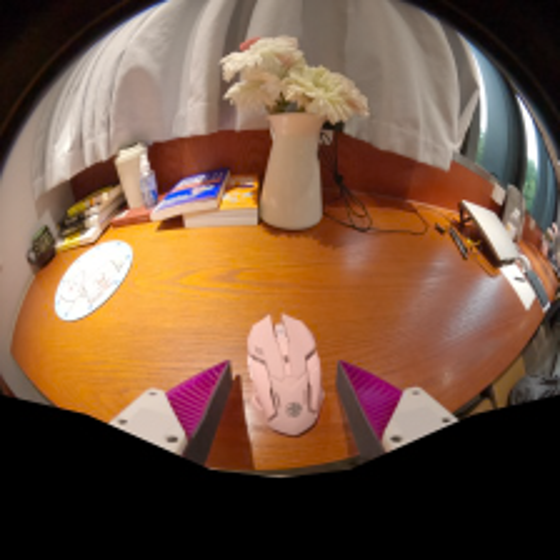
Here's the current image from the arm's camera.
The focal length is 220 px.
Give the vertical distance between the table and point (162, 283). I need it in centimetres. 0.0 centimeters
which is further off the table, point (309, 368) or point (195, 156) point (195, 156)
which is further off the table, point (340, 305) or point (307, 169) point (307, 169)
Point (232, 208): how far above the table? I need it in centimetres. 3.7 centimeters
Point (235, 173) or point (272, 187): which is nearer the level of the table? point (235, 173)
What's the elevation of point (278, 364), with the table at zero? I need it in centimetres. 4.0 centimeters
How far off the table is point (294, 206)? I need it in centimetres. 4.8 centimeters
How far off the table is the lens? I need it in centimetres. 21.4 centimeters
